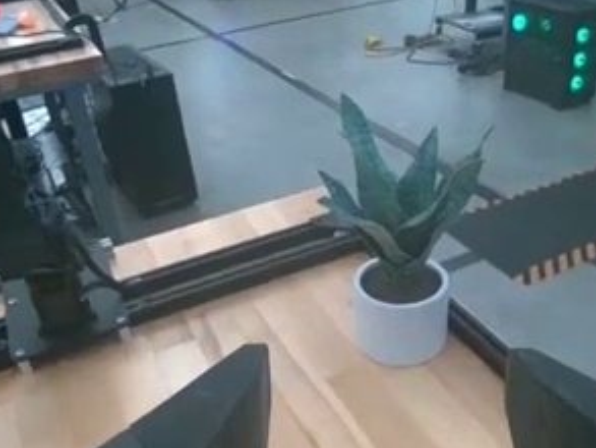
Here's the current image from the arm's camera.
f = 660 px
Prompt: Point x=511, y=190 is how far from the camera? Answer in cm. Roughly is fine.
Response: Around 283 centimeters

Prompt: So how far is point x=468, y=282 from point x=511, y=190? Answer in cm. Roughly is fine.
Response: Around 73 centimeters

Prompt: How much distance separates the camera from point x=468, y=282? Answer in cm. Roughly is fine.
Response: Around 228 centimeters

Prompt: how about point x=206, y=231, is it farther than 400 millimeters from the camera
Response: Yep

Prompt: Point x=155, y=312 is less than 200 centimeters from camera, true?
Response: Yep

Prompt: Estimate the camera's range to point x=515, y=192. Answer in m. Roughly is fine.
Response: Around 2.81 meters

